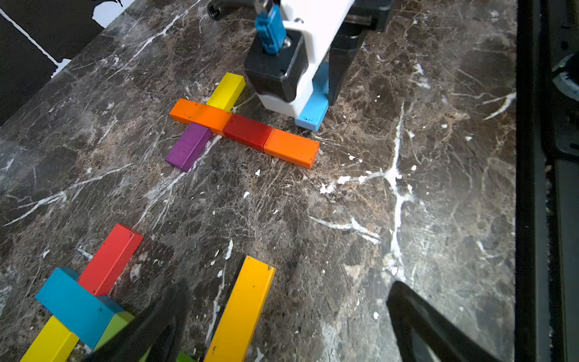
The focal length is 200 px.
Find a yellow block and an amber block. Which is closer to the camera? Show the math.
Yellow block: pixel (225, 91), depth ≈ 28.5 cm
Amber block: pixel (242, 309), depth ≈ 17.6 cm
Comparison: 17.6 < 28.5
Closer to the camera: amber block
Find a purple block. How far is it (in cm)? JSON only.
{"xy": [187, 145], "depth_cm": 25.5}
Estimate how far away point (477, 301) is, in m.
0.170
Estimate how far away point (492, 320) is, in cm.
16.4
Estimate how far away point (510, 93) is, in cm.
24.5
